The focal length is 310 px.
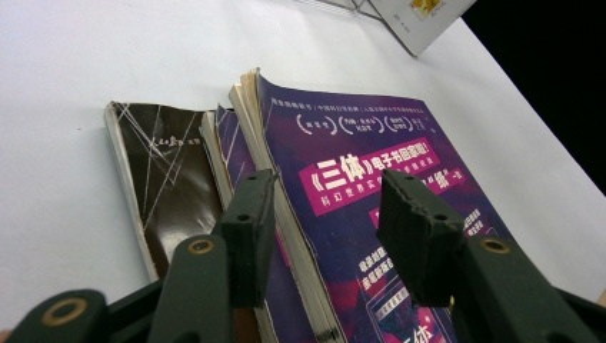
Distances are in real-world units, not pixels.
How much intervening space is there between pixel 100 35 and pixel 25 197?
0.10m

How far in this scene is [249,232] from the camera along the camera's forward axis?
0.07 m

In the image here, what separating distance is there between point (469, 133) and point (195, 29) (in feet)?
0.93

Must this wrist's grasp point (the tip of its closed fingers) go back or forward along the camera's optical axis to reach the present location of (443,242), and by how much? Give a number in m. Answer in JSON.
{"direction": "back", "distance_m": 0.043}

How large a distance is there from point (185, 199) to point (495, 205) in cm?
26.8

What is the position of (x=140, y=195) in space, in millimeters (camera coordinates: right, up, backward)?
(-66, -9, -125)

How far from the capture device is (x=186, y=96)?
176 mm

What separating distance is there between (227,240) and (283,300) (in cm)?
6.7

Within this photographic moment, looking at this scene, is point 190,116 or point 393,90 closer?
point 190,116

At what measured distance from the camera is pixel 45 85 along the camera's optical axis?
14.1 cm

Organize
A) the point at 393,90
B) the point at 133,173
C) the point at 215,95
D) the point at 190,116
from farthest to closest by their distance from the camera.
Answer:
the point at 393,90
the point at 215,95
the point at 190,116
the point at 133,173

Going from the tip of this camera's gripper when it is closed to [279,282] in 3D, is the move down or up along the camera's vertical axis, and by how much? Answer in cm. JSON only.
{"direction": "down", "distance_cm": 3.9}

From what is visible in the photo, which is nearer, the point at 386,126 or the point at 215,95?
the point at 215,95

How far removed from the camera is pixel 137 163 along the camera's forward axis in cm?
13.0

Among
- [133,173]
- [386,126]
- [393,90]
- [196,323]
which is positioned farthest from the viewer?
[393,90]

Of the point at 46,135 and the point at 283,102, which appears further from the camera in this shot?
the point at 283,102

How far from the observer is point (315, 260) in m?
0.13

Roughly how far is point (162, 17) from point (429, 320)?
234mm

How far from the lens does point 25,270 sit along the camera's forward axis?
0.10 meters

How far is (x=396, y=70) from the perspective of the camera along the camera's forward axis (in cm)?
32.2

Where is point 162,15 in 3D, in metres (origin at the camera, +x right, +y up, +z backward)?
(-0.091, 0.102, -0.200)

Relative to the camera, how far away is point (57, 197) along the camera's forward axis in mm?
121

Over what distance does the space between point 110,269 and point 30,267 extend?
24mm

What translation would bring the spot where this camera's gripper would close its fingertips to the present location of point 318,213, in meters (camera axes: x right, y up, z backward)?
(-0.002, -0.012, -0.034)

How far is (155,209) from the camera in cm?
12.7

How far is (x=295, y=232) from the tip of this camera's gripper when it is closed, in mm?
33

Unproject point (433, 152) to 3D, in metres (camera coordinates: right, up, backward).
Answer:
(0.100, 0.015, -0.237)
